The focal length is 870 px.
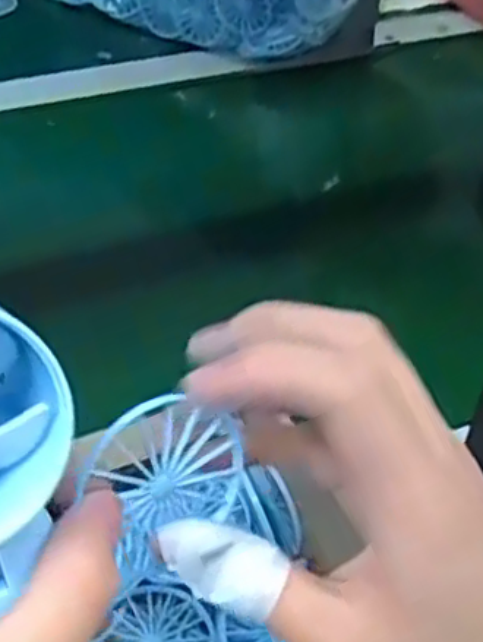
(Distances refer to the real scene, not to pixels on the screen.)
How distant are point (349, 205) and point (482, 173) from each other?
0.132 metres

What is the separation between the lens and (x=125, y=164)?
0.893 meters

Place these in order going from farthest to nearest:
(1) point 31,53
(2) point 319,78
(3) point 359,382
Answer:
1. (2) point 319,78
2. (1) point 31,53
3. (3) point 359,382

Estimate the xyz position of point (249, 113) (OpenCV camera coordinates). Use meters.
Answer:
(0.008, -0.198, 0.830)

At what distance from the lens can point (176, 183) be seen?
2.759 ft

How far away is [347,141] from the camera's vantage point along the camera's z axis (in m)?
0.883

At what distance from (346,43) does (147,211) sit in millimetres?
257

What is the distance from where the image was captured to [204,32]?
74.8 centimetres

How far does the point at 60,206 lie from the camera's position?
90.5 cm

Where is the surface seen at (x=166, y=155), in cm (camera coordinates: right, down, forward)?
(-7.2, -15.8, 83.5)

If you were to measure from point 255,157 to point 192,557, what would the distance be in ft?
2.215

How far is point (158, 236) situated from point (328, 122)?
0.204 metres

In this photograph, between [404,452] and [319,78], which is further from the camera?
[319,78]

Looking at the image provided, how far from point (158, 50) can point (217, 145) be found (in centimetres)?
10.6

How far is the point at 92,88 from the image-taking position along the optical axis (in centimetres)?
74.1

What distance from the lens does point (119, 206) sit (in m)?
0.890

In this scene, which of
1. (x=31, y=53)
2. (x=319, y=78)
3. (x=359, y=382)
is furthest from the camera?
(x=319, y=78)

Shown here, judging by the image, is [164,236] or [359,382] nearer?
[359,382]

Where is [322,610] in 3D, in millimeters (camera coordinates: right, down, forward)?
(20, 73, 215)

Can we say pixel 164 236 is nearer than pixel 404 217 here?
No

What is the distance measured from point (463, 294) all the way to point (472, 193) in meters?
0.083

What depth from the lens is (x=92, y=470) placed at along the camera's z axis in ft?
0.690

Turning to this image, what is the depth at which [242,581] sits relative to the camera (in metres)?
0.216
